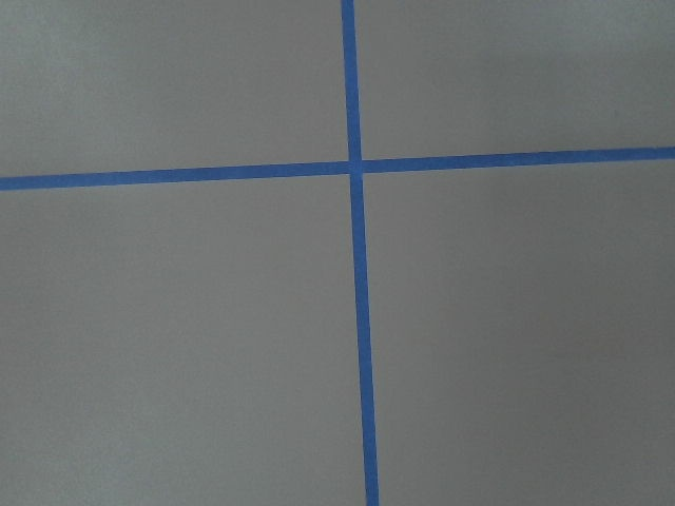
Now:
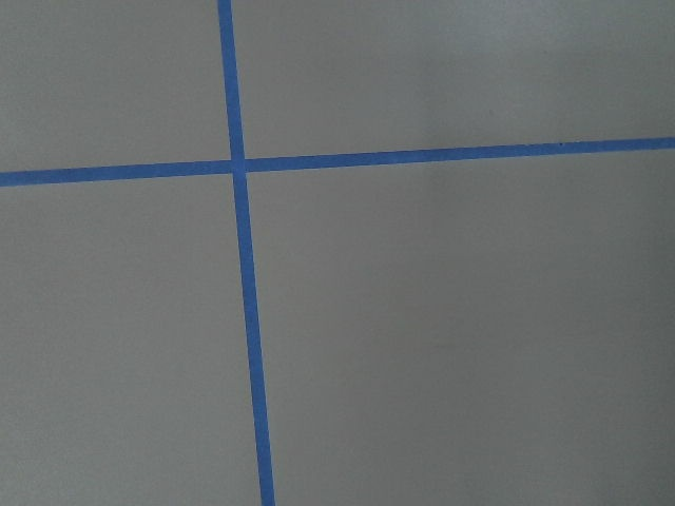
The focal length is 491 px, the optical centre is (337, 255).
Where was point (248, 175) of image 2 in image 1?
[364, 176]
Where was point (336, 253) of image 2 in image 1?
[449, 256]
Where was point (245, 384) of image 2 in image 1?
[354, 381]
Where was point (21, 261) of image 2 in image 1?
[155, 254]
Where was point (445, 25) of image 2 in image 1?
[570, 24]
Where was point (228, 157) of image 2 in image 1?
[346, 158]
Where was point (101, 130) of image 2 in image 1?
[229, 132]
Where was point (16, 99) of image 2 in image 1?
[155, 103]
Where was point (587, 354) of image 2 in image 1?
out of view
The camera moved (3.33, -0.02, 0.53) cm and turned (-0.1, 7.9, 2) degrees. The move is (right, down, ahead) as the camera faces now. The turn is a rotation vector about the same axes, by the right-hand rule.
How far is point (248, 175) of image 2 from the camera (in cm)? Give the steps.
Match in image 1: (364, 176)
Lens distortion: small
Corrected for the turn = (364, 176) rotated by (0.1, -7.9, -2) degrees = (293, 175)
Parallax in x = 293 − 248 = 45 px
Pixels from centre = 293 − 337 = -44 px
Depth = (focal length × move right − pixels from centre × move ahead) ÷ parallax = (491 × 3.33 − (-44) × 0.53) ÷ 45 = (1635.03 − (-23.32)) ÷ 45 = 1658.35 ÷ 45 = 36.9 cm
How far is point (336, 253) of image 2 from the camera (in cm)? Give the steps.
Match in image 1: (449, 256)
Lens distortion: small
Corrected for the turn = (449, 256) rotated by (0.1, -7.9, -2) degrees = (379, 252)
Parallax in x = 379 − 336 = 43 px
Pixels from centre = 379 − 337 = 42 px
Depth = (focal length × move right − pixels from centre × move ahead) ÷ parallax = (491 × 3.33 − 42 × 0.53) ÷ 43 = (1635.03 − 22.26) ÷ 43 = 1612.77 ÷ 43 = 37.5 cm
